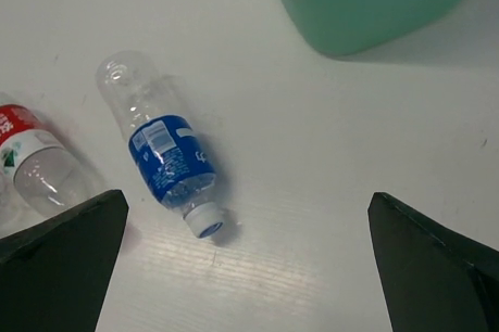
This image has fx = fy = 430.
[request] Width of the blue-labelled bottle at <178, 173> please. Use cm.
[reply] It measures about 6.0 cm.
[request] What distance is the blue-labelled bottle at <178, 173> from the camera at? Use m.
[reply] Roughly 0.377 m.
